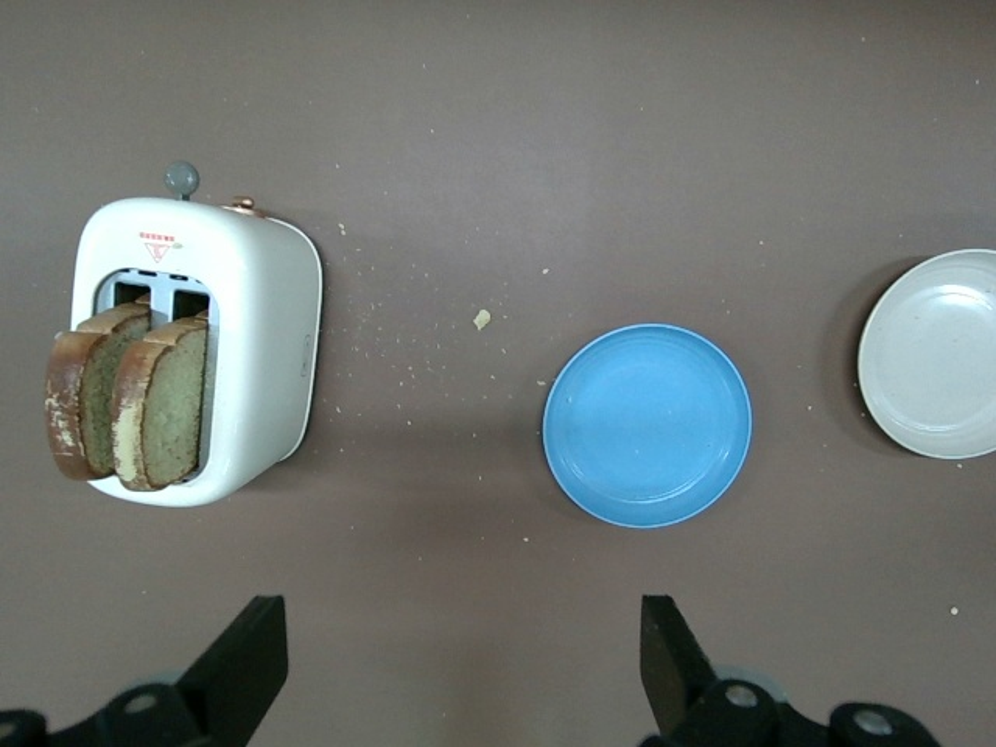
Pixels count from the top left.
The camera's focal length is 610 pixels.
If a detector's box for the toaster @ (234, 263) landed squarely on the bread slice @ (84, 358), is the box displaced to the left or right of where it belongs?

left

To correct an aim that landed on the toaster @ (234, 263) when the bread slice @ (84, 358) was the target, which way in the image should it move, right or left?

left

